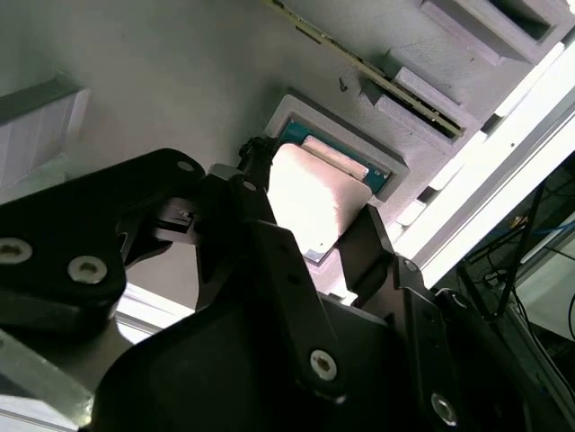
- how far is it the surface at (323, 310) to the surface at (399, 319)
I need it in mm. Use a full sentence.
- The straight-line distance between the surface at (323, 310) and the surface at (399, 319) is 28 millimeters.
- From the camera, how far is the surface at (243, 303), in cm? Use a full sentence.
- The estimated depth of the surface at (243, 303) from the camera is 8.0 centimeters.
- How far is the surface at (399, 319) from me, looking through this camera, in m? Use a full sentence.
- In camera coordinates, the surface at (399, 319) has a depth of 0.094 meters.
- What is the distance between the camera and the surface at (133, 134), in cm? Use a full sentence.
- The range from the camera to the surface at (133, 134) is 15.0 centimeters.
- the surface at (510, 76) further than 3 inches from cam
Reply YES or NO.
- YES
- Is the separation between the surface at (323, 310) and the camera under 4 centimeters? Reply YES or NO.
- NO
